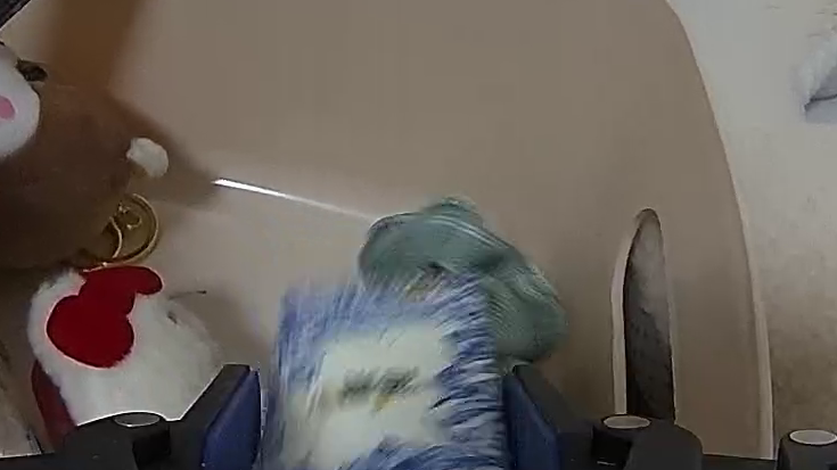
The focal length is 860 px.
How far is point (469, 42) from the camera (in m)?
0.239
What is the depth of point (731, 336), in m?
0.141
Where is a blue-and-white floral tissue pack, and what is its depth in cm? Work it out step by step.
Pixel: (384, 437)
Edges: (264, 427), (501, 417)
Size in the image = √((501 - 264)² + (427 - 417)²) = 237 px
Physical size ≈ 3.7 cm
Depth = focal length × physical size / size in the image = 860 × 3.7 / 237 = 13.4 cm
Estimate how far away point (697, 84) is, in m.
0.179
